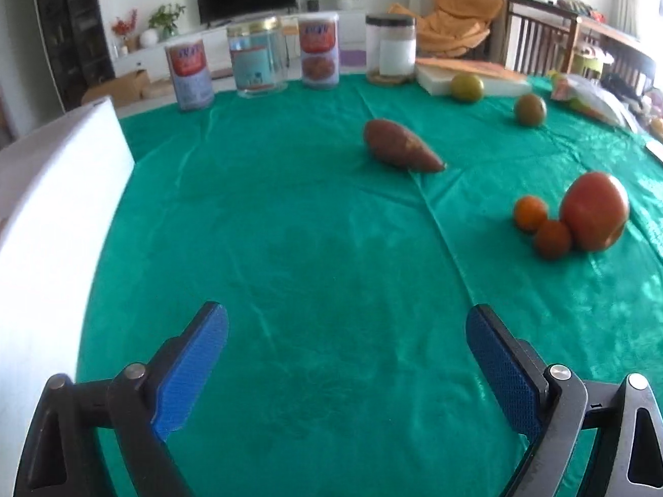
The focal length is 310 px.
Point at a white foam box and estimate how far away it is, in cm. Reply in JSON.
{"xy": [434, 78], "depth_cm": 44.1}
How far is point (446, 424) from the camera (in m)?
0.134
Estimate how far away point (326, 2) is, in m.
2.272
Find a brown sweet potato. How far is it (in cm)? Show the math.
Pixel: (395, 145)
Opposite edges: (395, 166), (412, 131)
Size in the image = sqrt((412 - 395)^2 + (166 - 131)^2) = 39 px
Real size ≈ 3.7 cm
Distance from the camera = focal length * real size / size in the image = 310 * 3.7 / 39 = 29.4 cm
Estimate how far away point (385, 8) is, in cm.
238.4
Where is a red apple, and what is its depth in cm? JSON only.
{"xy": [595, 209], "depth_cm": 18.0}
